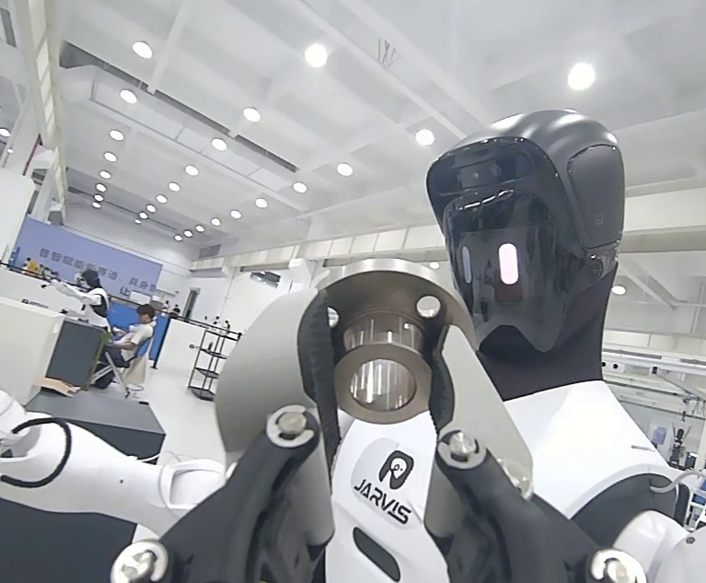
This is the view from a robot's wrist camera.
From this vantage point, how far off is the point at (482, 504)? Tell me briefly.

Relative to the camera, the point at (482, 504) sits at a depth of 7.6 centimeters.

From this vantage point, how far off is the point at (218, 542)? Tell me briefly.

Relative to the camera, the point at (218, 542) sits at a depth of 6.8 centimeters.

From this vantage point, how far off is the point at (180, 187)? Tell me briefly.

Relative to the camera, the point at (180, 187) sits at a depth of 753.2 centimeters.

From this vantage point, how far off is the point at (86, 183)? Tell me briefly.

Relative to the camera, the point at (86, 183) sits at a depth of 747.2 centimeters.

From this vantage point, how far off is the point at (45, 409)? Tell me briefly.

Relative to the camera, the point at (45, 409) sits at a depth of 112.3 centimeters.

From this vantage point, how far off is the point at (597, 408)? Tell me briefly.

Relative to the camera, the point at (597, 408) sits at a depth of 36.5 centimeters.

